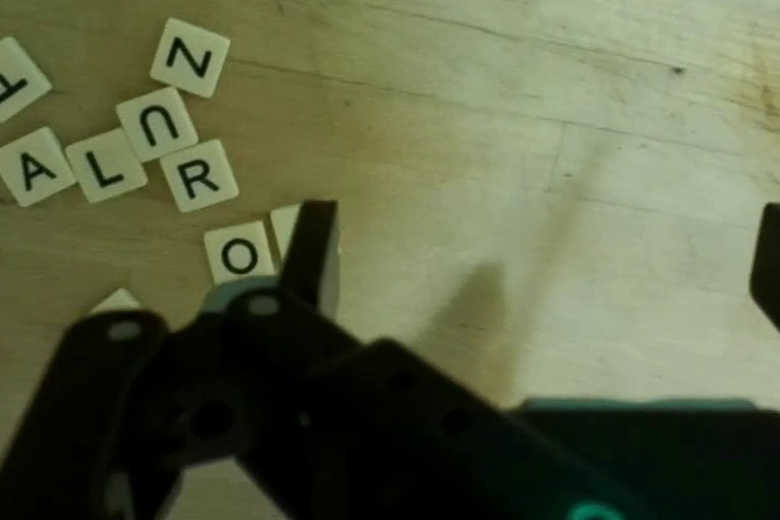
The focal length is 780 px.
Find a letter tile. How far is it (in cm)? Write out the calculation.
Location: (106, 166)
Edges: (95, 135), (117, 195)
Span in the image = sqrt((117 - 95)^2 + (195 - 135)^2) = 64 px
Actual span ≈ 1.9 cm
Depth = focal length * actual span / span in the image = 780 * 1.9 / 64 = 23.2 cm
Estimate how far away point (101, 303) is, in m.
0.240
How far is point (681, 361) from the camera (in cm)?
26.4
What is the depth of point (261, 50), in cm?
23.1
